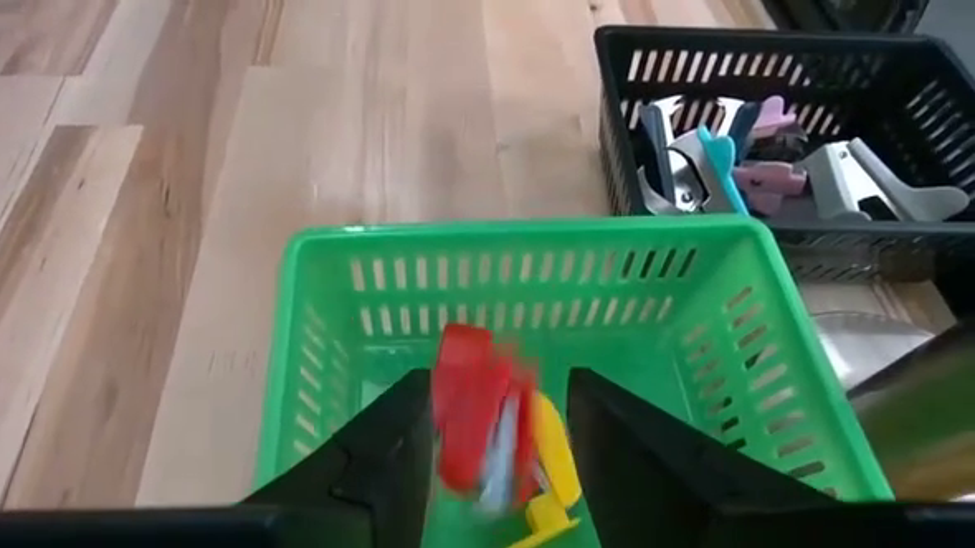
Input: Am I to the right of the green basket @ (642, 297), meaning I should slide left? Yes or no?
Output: No.
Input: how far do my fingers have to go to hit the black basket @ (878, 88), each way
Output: 18.6cm right, 6.1cm up, 17.4cm forward.
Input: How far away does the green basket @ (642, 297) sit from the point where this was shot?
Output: 19.4cm.
